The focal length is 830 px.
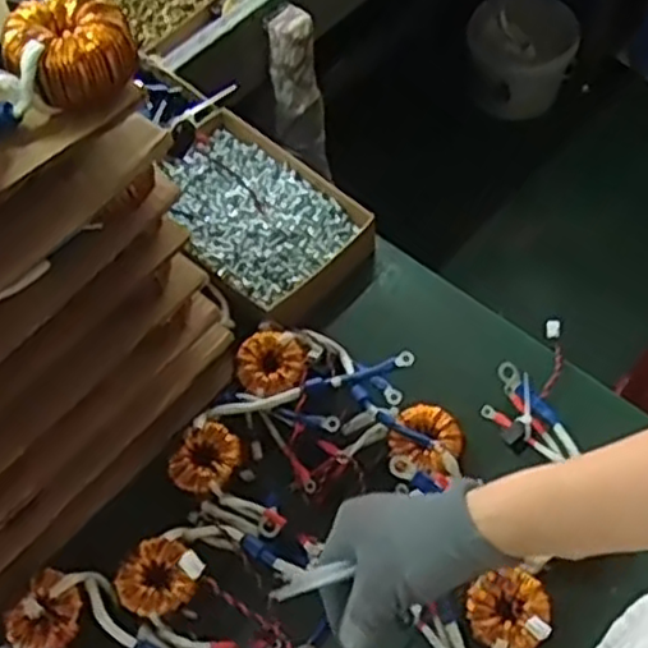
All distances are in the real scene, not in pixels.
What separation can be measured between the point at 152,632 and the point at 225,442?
5.74 inches

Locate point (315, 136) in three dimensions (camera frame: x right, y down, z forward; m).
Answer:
(-0.012, -0.248, 1.091)

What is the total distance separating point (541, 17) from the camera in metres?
1.606

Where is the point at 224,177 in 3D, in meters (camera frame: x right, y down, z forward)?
(-0.093, -0.137, 0.771)

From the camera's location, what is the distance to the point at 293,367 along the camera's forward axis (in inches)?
26.76

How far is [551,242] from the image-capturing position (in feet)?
5.781

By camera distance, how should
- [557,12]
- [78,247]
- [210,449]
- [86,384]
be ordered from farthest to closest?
[557,12], [210,449], [86,384], [78,247]

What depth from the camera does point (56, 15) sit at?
1.369ft

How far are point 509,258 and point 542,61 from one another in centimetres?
42.4

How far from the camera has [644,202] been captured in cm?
160.1

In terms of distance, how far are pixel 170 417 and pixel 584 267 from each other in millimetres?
1272

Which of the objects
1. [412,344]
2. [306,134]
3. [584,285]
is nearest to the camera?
[412,344]

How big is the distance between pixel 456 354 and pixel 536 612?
0.236 meters

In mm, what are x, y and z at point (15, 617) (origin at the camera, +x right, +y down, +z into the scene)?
(-218, 208, 591)

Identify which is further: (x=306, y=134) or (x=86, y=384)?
(x=306, y=134)

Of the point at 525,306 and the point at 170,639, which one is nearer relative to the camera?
the point at 170,639

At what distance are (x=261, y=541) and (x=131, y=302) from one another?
205 mm

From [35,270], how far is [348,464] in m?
0.283

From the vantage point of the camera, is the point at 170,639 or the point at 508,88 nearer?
the point at 170,639

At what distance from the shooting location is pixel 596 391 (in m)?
0.689

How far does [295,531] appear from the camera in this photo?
0.632 meters

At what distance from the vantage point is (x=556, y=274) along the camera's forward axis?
70.06 inches

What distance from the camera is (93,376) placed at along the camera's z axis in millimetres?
564
